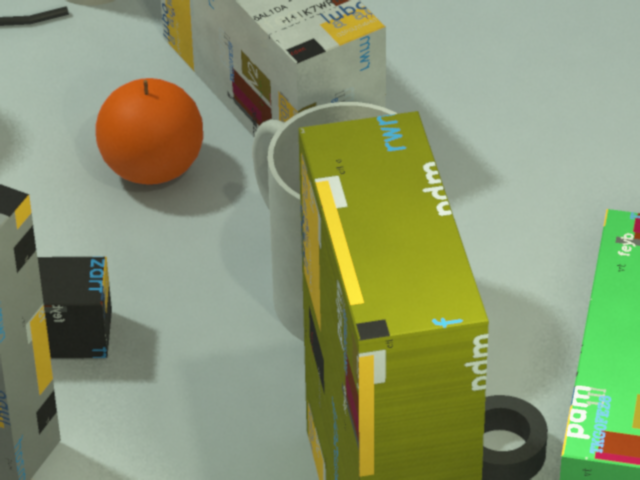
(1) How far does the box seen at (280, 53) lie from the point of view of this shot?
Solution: 1.55 m.
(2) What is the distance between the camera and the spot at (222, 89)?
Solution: 1.65 m.
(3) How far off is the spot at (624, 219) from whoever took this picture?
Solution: 1.28 m.
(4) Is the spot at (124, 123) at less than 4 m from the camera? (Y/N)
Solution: Y.
